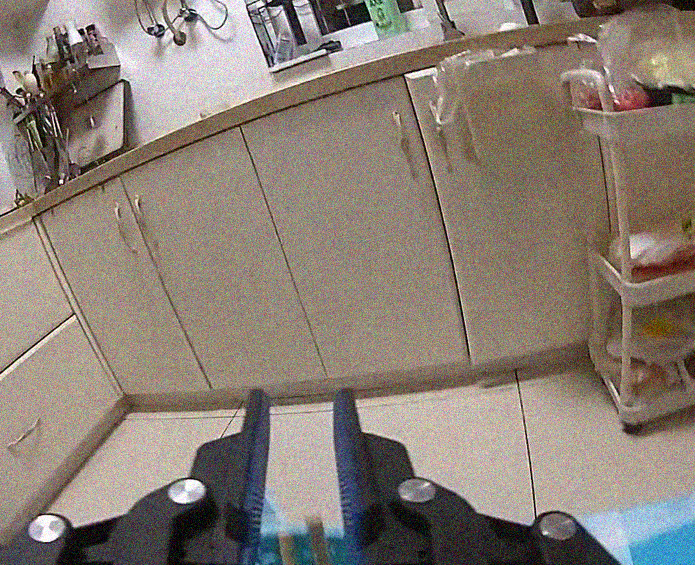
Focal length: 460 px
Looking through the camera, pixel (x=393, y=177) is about ninety-four centimetres away.
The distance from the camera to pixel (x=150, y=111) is one hundred fifty-two centimetres.
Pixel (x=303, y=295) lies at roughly one hundred ten centimetres from the camera.
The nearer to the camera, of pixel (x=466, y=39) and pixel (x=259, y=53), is pixel (x=466, y=39).
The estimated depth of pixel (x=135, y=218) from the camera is one hundred ten centimetres.
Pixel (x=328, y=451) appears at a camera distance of one hundred four centimetres.
